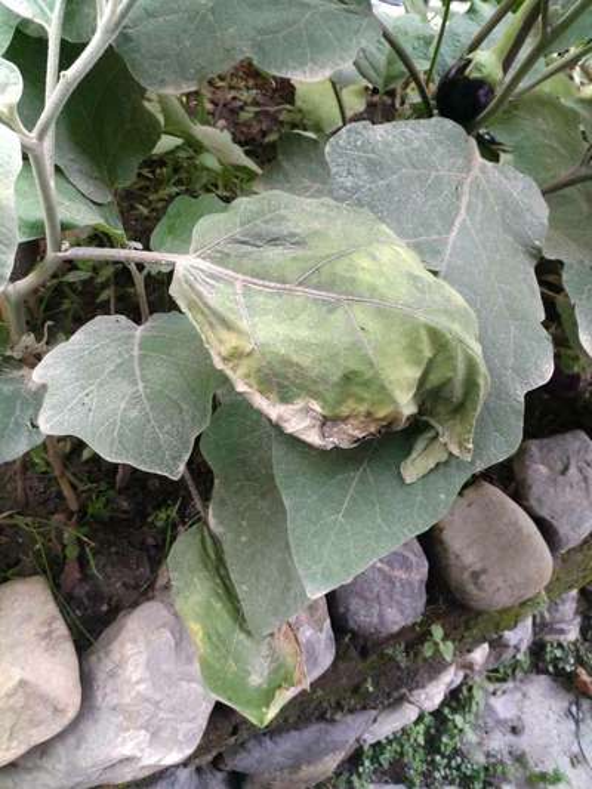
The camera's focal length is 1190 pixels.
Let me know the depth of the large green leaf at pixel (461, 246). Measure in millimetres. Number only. 859
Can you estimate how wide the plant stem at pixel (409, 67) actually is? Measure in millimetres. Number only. 9
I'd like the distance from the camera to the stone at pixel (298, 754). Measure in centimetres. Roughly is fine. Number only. 118
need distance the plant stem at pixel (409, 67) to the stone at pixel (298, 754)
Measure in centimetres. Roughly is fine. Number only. 67
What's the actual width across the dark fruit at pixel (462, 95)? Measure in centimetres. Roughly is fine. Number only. 5
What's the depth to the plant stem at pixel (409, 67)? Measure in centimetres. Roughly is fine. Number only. 102
